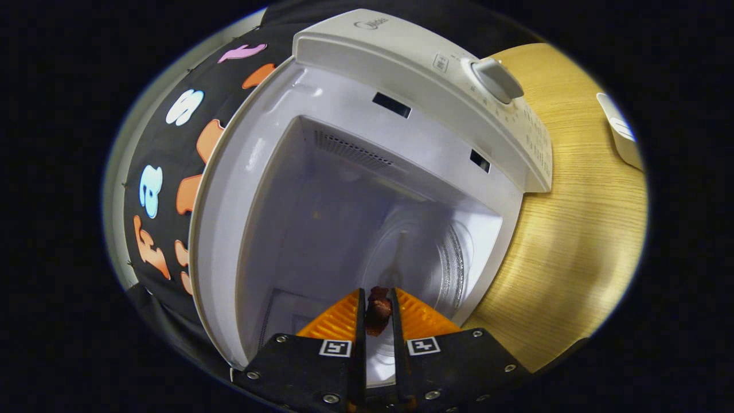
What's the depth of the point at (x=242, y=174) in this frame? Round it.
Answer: approximately 0.07 m
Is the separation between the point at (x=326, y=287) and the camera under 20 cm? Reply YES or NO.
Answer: NO
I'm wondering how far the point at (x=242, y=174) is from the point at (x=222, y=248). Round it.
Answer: approximately 0.04 m
